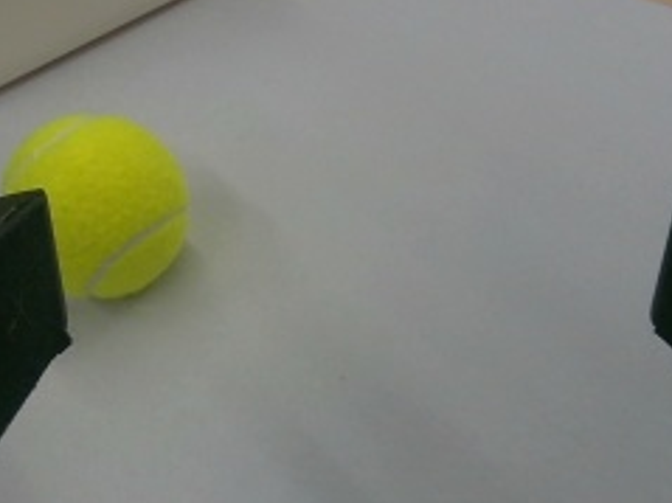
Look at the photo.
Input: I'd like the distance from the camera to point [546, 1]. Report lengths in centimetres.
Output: 37.4
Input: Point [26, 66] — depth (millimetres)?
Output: 327
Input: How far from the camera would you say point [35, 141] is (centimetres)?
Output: 20.2
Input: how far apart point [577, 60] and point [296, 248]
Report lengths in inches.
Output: 7.7
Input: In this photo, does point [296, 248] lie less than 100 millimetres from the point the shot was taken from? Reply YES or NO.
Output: NO
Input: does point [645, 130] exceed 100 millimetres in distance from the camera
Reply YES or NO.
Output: YES
